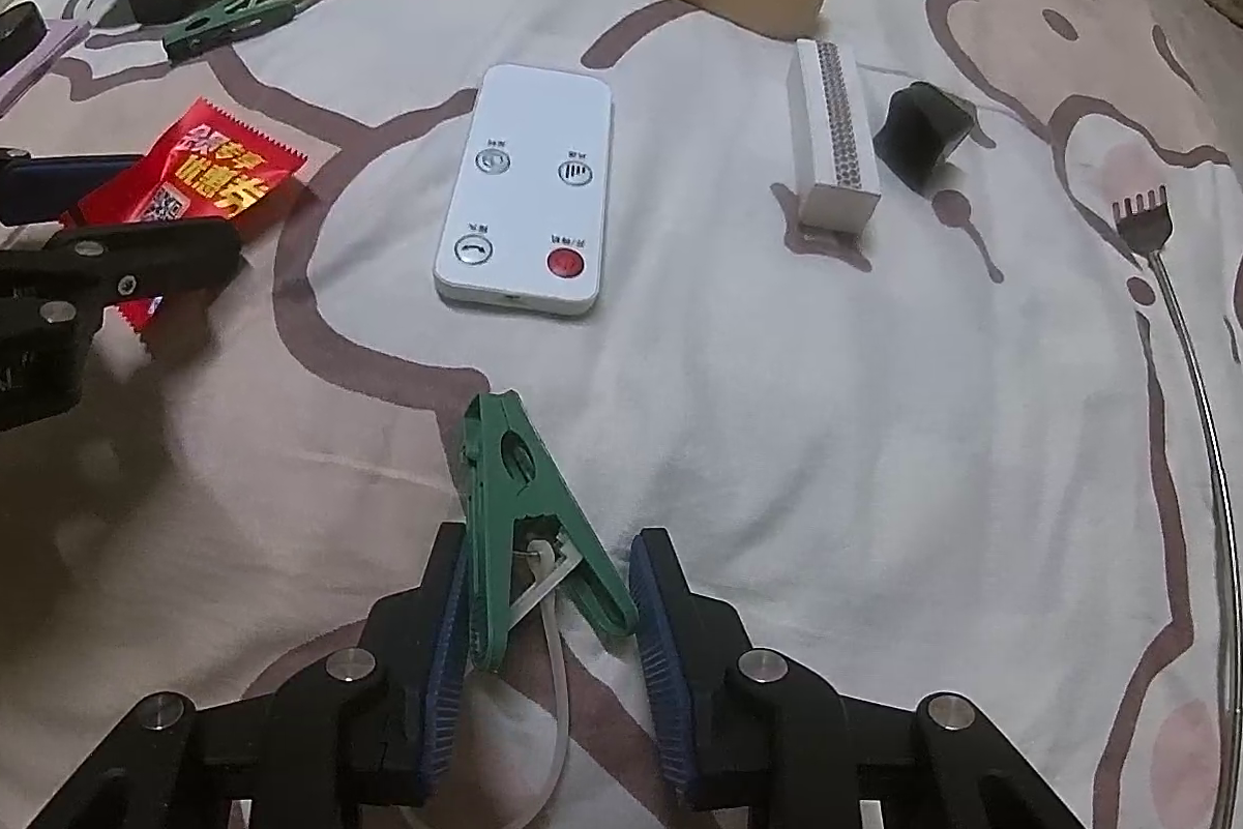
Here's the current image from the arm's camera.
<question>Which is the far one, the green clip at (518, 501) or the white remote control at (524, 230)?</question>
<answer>the white remote control</answer>
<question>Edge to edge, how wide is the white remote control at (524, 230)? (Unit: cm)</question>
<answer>about 3.8 centimetres</answer>
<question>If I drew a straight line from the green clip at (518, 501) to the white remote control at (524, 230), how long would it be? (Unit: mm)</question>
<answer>about 71 millimetres</answer>
